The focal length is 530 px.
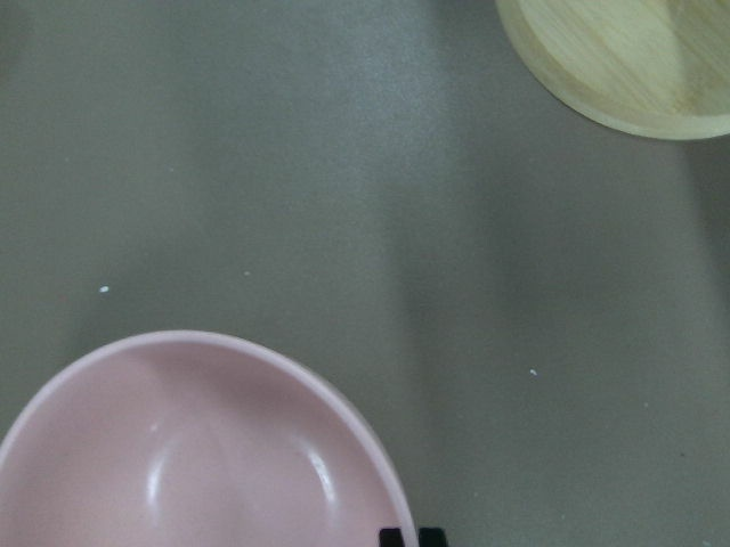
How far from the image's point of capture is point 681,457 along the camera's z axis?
0.682 ft

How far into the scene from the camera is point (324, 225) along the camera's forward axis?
0.225m

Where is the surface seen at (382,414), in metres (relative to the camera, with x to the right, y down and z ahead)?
(0.007, 0.059, 0.217)

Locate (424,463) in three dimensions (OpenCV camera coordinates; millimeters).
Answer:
(24, 78, 214)

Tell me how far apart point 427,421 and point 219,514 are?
8.7 cm

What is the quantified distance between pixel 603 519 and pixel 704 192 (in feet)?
0.454

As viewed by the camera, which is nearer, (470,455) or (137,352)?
(137,352)

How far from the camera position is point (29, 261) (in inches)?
9.15

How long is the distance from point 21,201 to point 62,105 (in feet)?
0.154

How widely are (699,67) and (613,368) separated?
126 millimetres

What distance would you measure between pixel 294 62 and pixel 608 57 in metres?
0.131

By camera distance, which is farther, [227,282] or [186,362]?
[227,282]

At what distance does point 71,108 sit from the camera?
237 mm

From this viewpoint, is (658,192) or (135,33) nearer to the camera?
(658,192)

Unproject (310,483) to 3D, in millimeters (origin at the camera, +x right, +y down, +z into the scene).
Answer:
(-21, 79, 195)

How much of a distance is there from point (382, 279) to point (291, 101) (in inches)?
3.45

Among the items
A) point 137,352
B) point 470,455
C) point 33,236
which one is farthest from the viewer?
point 33,236

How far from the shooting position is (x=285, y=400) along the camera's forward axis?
0.632ft

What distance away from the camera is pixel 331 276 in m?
0.223

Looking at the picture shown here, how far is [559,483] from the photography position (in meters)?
0.210

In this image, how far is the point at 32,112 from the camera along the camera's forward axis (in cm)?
23.8

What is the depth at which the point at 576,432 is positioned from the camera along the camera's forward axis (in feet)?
0.694

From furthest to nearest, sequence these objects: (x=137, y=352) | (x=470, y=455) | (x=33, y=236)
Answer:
(x=33, y=236)
(x=470, y=455)
(x=137, y=352)
